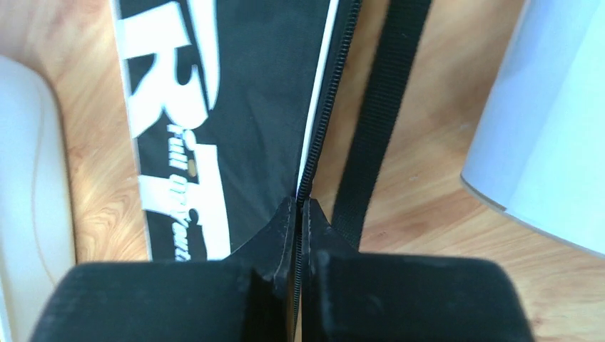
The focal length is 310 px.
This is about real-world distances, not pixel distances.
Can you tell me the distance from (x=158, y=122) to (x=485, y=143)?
0.663ft

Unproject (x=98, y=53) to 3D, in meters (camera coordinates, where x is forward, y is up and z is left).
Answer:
(0.270, 0.103, 0.179)

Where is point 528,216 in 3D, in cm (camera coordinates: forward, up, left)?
(7.6, -1.2, -5.8)

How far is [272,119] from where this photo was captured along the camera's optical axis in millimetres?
169

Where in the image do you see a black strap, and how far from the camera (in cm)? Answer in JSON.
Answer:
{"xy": [382, 120], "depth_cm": 15.0}

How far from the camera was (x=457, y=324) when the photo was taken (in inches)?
1.15

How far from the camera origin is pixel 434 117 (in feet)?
0.454

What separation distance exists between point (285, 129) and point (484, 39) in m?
0.099

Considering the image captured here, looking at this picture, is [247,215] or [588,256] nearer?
[588,256]

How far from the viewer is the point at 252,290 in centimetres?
3.8

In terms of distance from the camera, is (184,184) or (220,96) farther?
(184,184)

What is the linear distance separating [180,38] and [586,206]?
0.677 feet

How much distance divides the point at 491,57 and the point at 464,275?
123mm

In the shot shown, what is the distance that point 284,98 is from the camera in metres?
0.163

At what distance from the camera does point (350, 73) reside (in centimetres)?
15.3

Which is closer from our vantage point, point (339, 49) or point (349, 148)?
point (339, 49)

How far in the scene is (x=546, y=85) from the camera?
75 mm

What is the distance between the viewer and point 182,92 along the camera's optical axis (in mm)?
199
